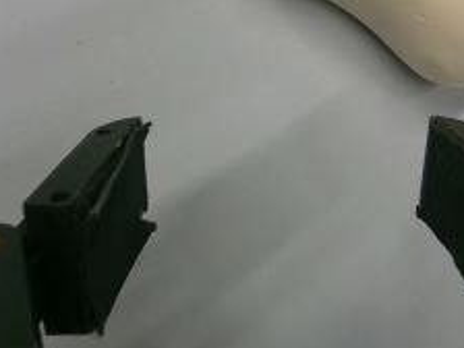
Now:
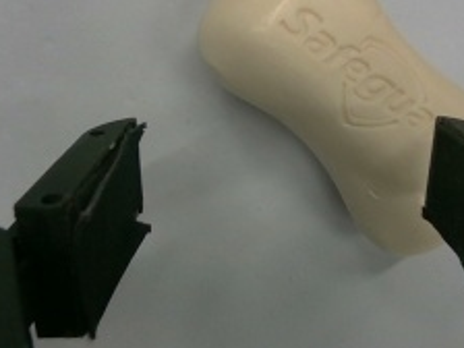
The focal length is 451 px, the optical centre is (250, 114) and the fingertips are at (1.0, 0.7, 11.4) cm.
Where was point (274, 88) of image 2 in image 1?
out of view
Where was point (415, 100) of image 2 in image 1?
out of view
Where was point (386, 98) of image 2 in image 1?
out of view
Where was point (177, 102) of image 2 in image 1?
[238, 0]
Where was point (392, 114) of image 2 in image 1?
out of view
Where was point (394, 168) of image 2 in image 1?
out of view
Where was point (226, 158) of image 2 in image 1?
[288, 39]
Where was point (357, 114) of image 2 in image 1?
out of view
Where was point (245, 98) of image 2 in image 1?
out of view
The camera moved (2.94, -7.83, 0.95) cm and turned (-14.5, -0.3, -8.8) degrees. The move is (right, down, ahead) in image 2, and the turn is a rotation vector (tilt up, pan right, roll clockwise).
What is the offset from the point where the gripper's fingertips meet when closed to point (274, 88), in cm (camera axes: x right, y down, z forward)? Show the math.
In image 1: out of view, so can't triangulate
Depth ≈ 12.1 cm
Right of the camera = (x − centre x) × depth / focal length = (274 − 250) × 12.1 / 451 = 0.6 cm
Down from the camera = (y − centre y) × depth / focal length = (88 − 114) × 12.1 / 451 = -0.7 cm
From the fingertips = (right, down, depth) − fingertips = (0.6, -0.7, 12.1) − (1.0, 0.7, 11.4) = (-0.4, -1.4, 0.7) cm
If I closed now, would that point be between the fingertips? maybe
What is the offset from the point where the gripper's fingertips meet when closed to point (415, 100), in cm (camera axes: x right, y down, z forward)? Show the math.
In image 1: out of view, so can't triangulate
Depth ≈ 12.2 cm
Right of the camera = (x − centre x) × depth / focal length = (415 − 250) × 12.2 / 451 = 4.5 cm
Down from the camera = (y − centre y) × depth / focal length = (100 − 114) × 12.2 / 451 = -0.4 cm
From the fingertips = (right, down, depth) − fingertips = (4.5, -0.4, 12.2) − (1.0, 0.7, 11.4) = (3.5, -1.1, 0.8) cm
If I closed now, would that point be between the fingertips? maybe
